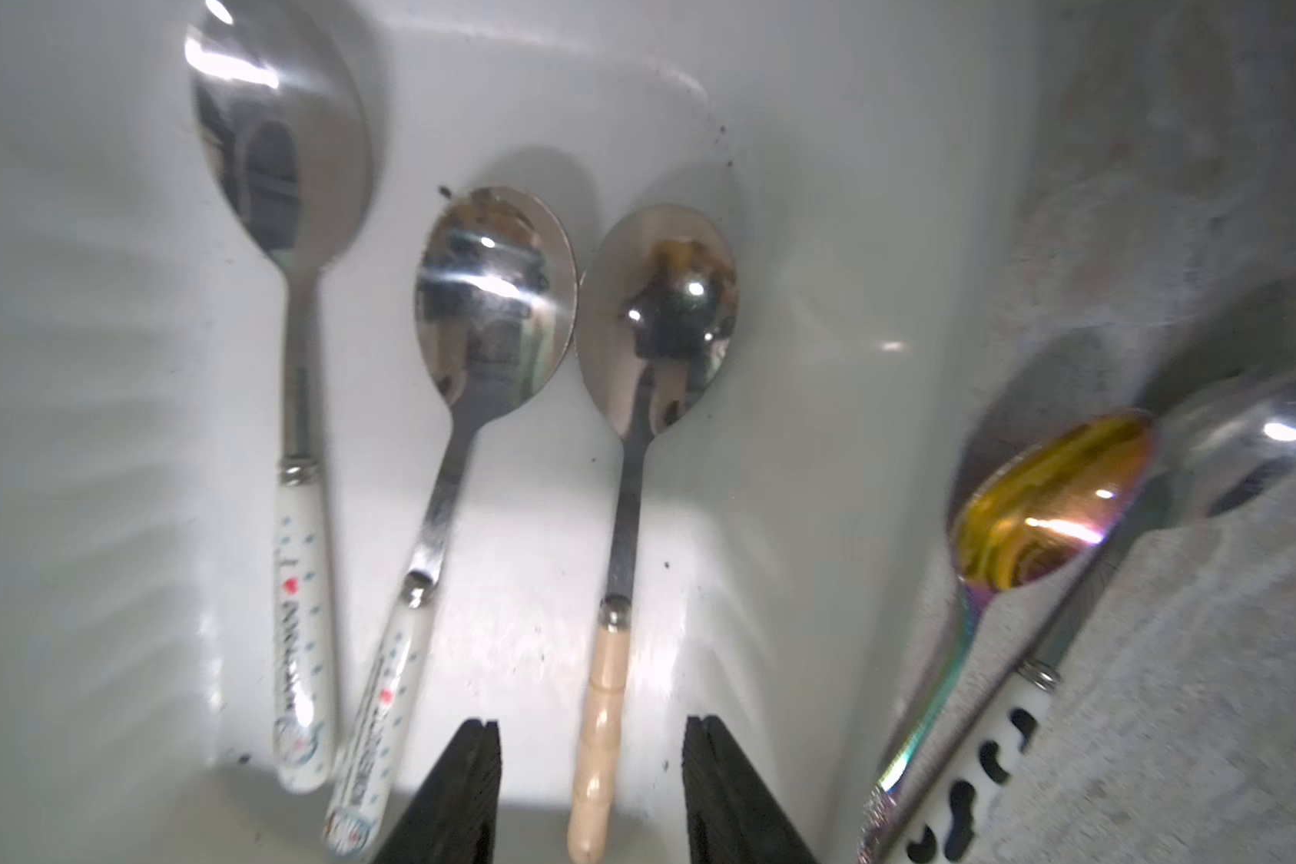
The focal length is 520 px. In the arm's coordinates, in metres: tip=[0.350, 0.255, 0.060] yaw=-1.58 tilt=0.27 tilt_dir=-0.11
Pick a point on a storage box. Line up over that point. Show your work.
Storage box: at (32, 355)
Spot straight below the gripper: (572, 608)
Offset right in the image ≈ -0.100 m
Offset up in the image ≈ 0.066 m
Image right, in the arm's axes = (cos(yaw), sin(yaw)) = (cos(-1.58), sin(-1.58)) = (-0.009, -1.000)
Image up, in the arm's axes = (-sin(yaw), cos(yaw)) = (1.000, -0.009)
Move = offset right × image right + offset up × image up = -0.100 × (-0.009, -1.000) + 0.066 × (1.000, -0.009) = (0.067, 0.099) m
Target = tip + move = (0.350, 0.255) + (0.067, 0.099) = (0.417, 0.354) m
Distance to move = √(0.067² + 0.099²) = 0.120 m
Lined up to begin with (within 0.02 m)? 0.120 ≥ 0.02, so no
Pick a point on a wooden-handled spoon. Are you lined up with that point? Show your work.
Wooden-handled spoon: at (658, 324)
Spot straight below the gripper: (572, 608)
Offset right in the image ≈ 0.018 m
Offset up in the image ≈ 0.072 m
Image right, in the arm's axes = (cos(yaw), sin(yaw)) = (cos(-1.58), sin(-1.58)) = (-0.009, -1.000)
Image up, in the arm's axes = (-sin(yaw), cos(yaw)) = (1.000, -0.009)
Move = offset right × image right + offset up × image up = 0.018 × (-0.009, -1.000) + 0.072 × (1.000, -0.009) = (0.072, -0.019) m
Target = tip + move = (0.350, 0.255) + (0.072, -0.019) = (0.422, 0.236) m
Distance to move = √(0.072² + (-0.019)²) = 0.074 m
Lined up (within 0.02 m)? 0.074 ≥ 0.02, so no
